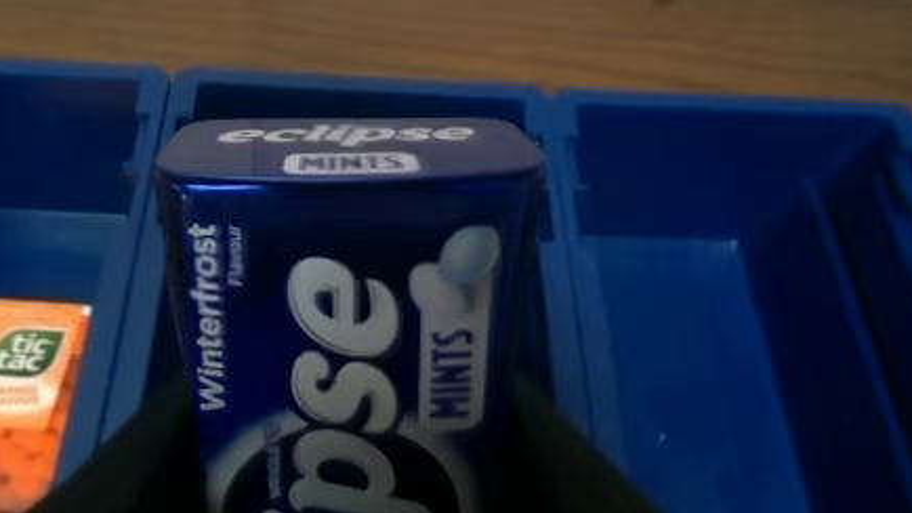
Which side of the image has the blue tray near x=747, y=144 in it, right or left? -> right
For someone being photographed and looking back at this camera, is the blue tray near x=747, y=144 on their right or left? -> left
